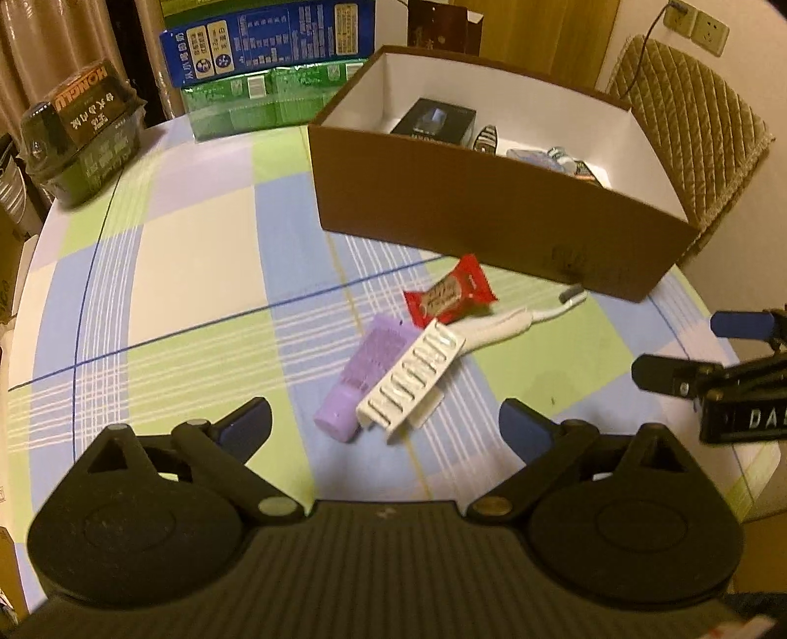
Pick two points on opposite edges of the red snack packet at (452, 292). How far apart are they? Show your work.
True size: about 6.8 cm
Edge pixels: (410, 313), (485, 276)
Apparent size = sqrt((485 - 410)^2 + (313 - 276)^2) = 84 px
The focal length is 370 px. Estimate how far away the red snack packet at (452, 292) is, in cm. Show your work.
Distance = focal length * true size / apparent size = 370 * 6.8 / 84 = 30.0 cm
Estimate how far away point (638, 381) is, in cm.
14.7
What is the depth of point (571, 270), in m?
0.306
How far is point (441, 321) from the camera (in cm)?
28.6
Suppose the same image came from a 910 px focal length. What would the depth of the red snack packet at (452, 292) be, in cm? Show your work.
Distance = focal length * true size / apparent size = 910 * 6.8 / 84 = 73.7 cm
